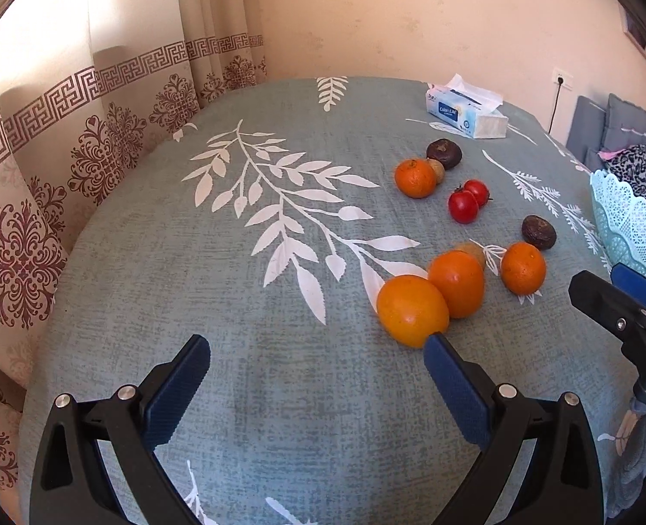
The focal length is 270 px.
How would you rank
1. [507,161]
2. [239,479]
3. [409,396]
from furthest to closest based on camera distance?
[507,161]
[409,396]
[239,479]

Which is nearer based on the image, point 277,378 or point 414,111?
point 277,378

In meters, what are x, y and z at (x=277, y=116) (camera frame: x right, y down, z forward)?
(-0.072, -0.237, 0.379)

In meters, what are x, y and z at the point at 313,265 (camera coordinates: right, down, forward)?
(-0.007, 0.002, 0.186)

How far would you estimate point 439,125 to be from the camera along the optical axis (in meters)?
0.350

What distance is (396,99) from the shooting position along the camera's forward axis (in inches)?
16.29

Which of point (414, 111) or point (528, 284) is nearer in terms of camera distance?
point (528, 284)

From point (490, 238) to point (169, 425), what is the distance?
0.823ft

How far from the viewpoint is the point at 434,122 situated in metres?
0.358

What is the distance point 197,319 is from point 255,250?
6.9 cm

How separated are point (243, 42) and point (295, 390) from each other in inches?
33.00

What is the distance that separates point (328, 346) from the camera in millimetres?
146

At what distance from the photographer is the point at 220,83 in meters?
0.516

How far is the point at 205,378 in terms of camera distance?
131 mm

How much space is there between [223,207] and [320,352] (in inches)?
6.37

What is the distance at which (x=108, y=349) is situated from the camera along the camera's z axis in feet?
0.426

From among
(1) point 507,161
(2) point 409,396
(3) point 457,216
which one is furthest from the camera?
(1) point 507,161

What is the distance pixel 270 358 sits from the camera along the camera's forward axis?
0.463 ft

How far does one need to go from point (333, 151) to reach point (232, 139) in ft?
0.470

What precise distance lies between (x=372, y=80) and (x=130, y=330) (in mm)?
576

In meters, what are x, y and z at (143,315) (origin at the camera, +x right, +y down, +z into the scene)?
(-0.126, 0.038, 0.153)

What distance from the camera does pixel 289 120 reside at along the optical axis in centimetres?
36.4

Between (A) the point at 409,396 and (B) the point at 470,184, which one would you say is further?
(B) the point at 470,184
